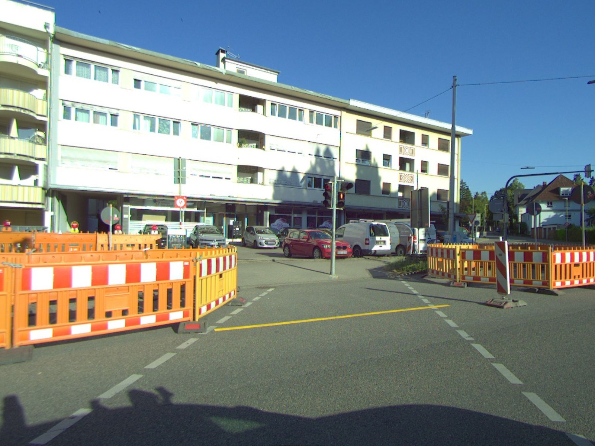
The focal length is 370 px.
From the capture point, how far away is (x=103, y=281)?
16.0 feet

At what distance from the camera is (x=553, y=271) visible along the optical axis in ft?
30.3

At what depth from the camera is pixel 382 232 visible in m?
18.0

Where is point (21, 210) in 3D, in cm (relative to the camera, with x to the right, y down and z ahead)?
(-1913, -87, 2534)

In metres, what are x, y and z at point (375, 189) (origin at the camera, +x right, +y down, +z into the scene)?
(7.69, -3.18, 36.46)

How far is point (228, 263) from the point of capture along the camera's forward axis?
7267 mm

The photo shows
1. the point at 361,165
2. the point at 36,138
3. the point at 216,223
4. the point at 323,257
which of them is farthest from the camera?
the point at 361,165

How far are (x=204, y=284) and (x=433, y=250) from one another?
27.5 ft

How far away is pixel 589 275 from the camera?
1011 cm

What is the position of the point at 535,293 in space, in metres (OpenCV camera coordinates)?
(5.74, 1.64, 8.84)

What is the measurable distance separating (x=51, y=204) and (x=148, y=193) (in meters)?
5.65

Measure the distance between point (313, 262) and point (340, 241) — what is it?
2.54m

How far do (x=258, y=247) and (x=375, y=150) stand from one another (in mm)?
18384

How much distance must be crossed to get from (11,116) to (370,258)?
2137 cm

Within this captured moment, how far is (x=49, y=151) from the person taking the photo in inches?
891

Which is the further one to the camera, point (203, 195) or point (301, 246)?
point (203, 195)

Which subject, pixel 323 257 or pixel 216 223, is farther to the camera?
pixel 216 223

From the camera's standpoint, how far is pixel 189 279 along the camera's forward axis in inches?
212

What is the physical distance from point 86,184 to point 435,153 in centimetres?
3444

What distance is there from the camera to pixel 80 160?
2366 cm

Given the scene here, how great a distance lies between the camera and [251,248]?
23.0m

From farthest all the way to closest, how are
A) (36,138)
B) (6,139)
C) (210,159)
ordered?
1. (210,159)
2. (36,138)
3. (6,139)

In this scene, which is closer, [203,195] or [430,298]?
[430,298]
